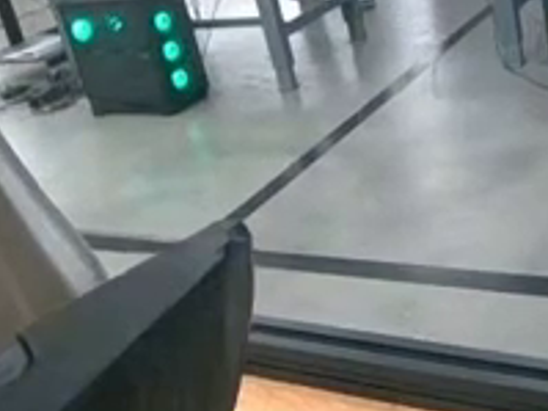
Q: Is the gap between the camera and the surface at (128, 92) smaller than 200cm? Write 1 for yes and 0 for no.
A: 0
Q: What's the range from the camera to the surface at (50, 62)?
A: About 390cm
Q: Of the surface at (320, 133) and the surface at (477, 235), which lies nearer to the camera?
A: The surface at (477, 235)
Q: Please verify whether the lens is less than 3cm from the surface at (144, 321). Write 1 for yes and 0 for no.
A: 0
Q: Let me know whether the surface at (312, 252) is farther from the camera than 100cm. Write 1 for yes and 0 for no.
A: 1
Q: In this image, is the surface at (144, 177) over 700cm away from the camera? Write 1 for yes and 0 for no.
A: 0
